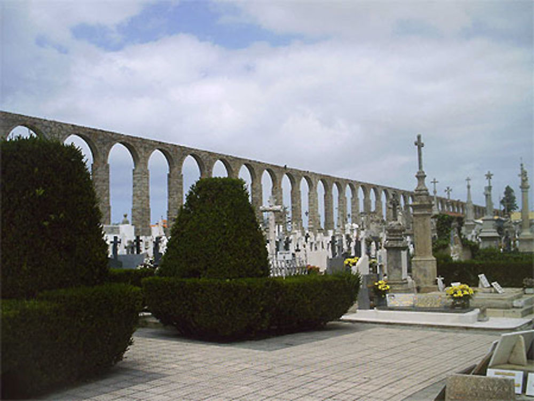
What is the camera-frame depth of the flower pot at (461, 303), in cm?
1089.8
